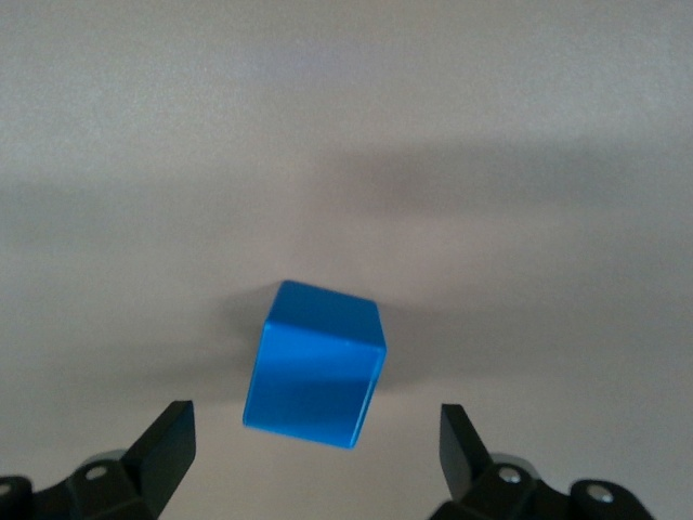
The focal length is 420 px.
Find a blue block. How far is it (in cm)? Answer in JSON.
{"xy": [321, 354], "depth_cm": 16.5}
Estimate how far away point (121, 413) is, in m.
0.22
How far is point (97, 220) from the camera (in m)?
0.19
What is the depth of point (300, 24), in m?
0.17
